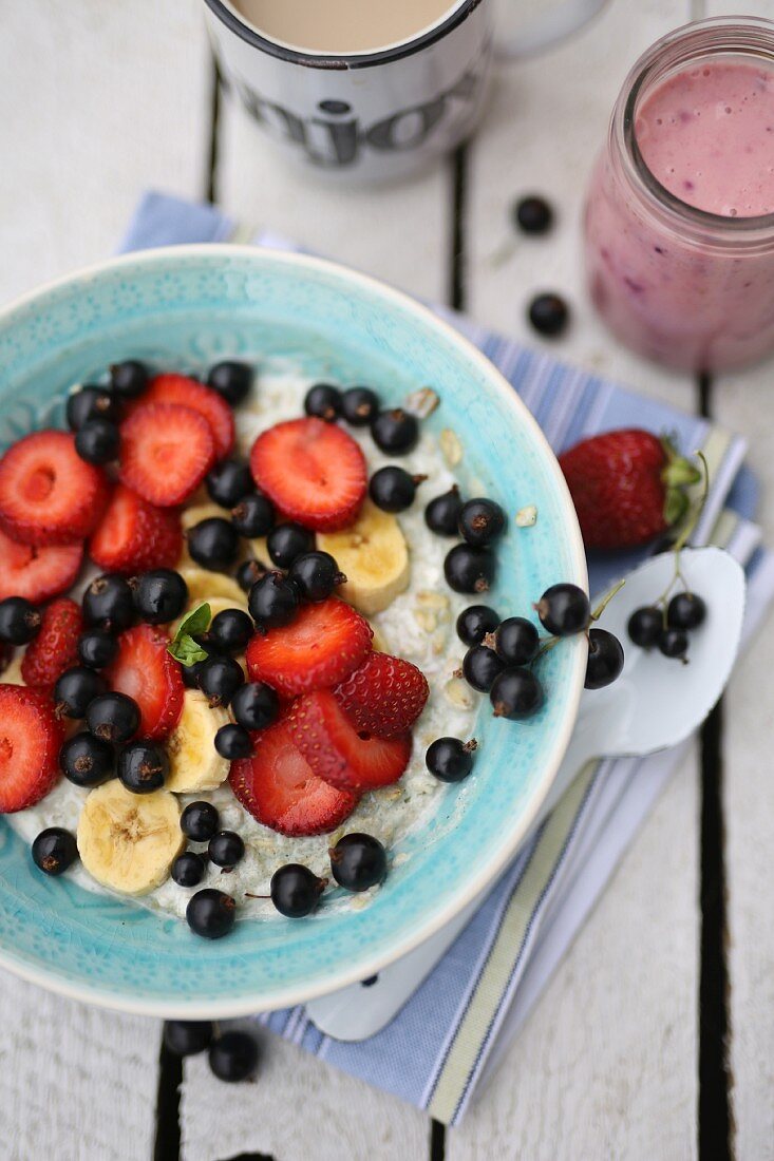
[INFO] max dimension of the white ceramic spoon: 19.3 cm.
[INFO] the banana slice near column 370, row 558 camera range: 46.4 cm.
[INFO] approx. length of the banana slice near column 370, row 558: 3.3 cm.
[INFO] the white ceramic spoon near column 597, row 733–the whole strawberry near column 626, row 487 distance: 7.7 cm.
